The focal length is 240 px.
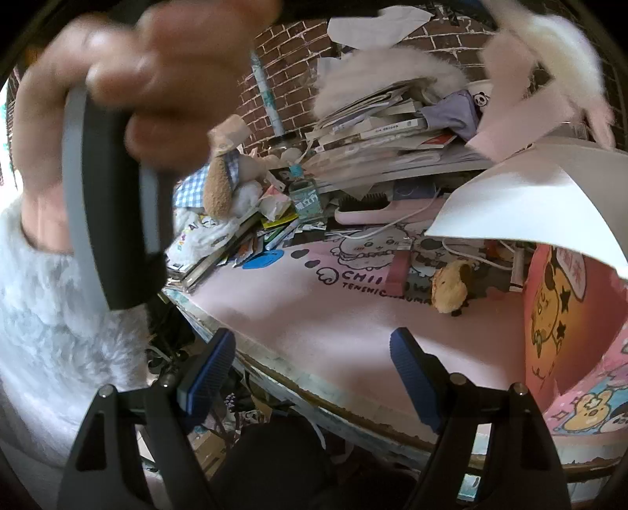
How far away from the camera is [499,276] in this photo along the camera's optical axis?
19.7 centimetres

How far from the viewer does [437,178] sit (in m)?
0.353

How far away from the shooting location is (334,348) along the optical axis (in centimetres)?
20.8

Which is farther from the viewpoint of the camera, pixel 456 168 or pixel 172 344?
pixel 172 344

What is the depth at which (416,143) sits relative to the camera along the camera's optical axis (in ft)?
1.034

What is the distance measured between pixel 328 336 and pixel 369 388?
69 millimetres

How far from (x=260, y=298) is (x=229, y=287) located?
7.7cm

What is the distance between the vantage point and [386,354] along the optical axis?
0.601 ft

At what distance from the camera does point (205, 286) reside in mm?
378

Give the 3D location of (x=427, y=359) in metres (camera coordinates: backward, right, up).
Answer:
(-0.085, 0.046, -0.038)

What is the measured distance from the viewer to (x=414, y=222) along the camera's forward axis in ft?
1.061

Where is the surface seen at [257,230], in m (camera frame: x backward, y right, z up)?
(-0.464, -0.111, 0.069)

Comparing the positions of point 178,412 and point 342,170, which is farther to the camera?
point 342,170

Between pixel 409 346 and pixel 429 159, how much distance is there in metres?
0.304

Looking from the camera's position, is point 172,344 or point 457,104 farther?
point 172,344

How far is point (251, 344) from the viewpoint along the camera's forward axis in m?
0.242

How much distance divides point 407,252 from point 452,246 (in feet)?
0.221

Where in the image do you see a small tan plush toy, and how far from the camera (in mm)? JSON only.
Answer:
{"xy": [451, 288], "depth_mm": 180}
